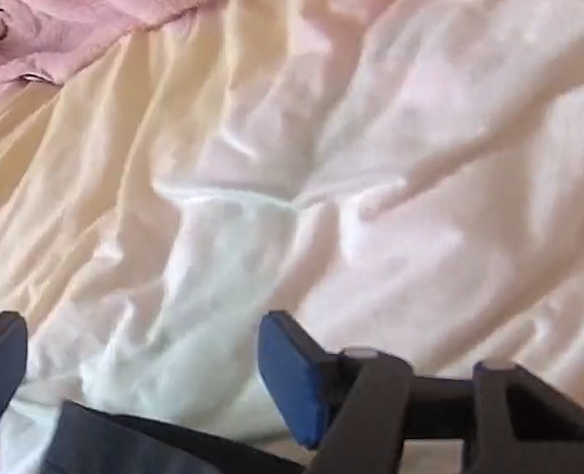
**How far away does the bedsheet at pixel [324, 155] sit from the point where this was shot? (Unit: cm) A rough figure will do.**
The bedsheet at pixel [324, 155] sits about 30cm away.

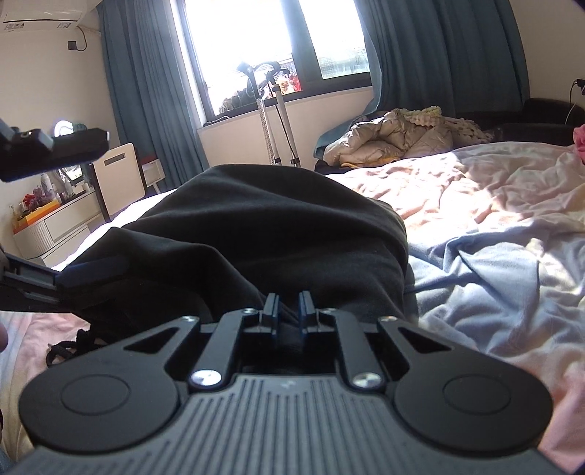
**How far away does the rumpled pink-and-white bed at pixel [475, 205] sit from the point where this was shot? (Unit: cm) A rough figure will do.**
The rumpled pink-and-white bed at pixel [475, 205] sits about 34cm away.

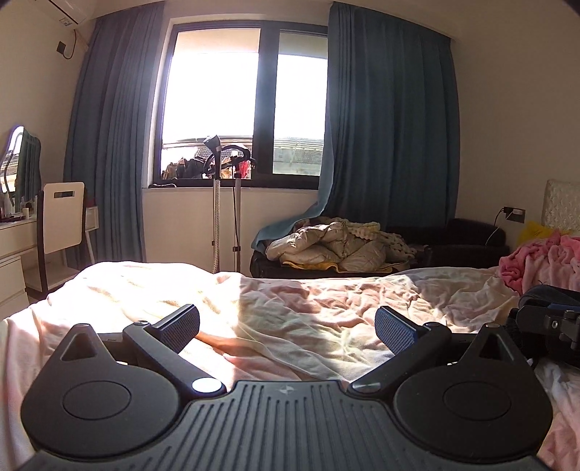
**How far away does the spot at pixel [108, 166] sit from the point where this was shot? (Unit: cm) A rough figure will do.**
The spot at pixel [108, 166] sits about 152cm away.

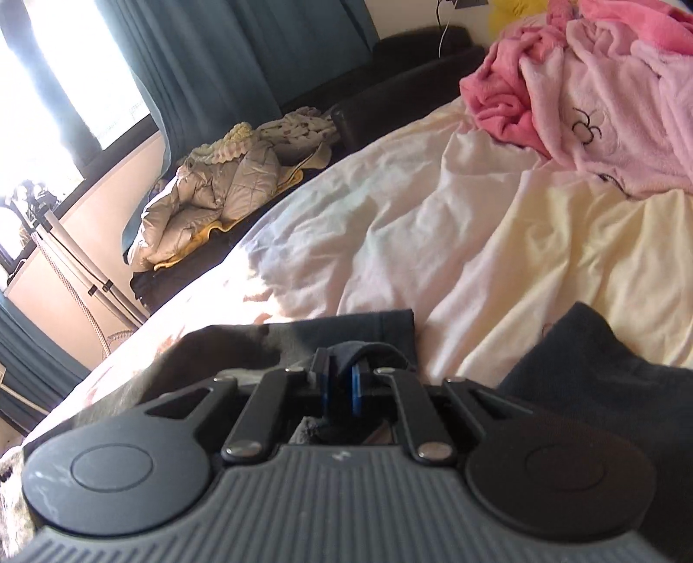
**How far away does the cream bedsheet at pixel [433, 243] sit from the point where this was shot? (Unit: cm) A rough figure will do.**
The cream bedsheet at pixel [433, 243] sits about 31cm away.

